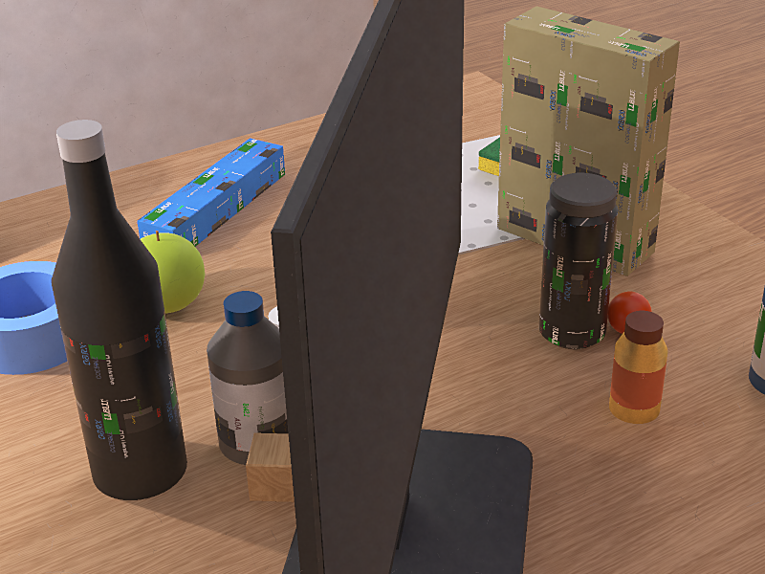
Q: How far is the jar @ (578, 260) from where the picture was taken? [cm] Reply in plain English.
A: Somewhere near 103.3 cm.
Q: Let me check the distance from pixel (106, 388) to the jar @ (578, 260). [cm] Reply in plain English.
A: That's roughly 41.0 cm.
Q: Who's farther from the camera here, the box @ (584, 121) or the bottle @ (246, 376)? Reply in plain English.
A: The more distant is the box.
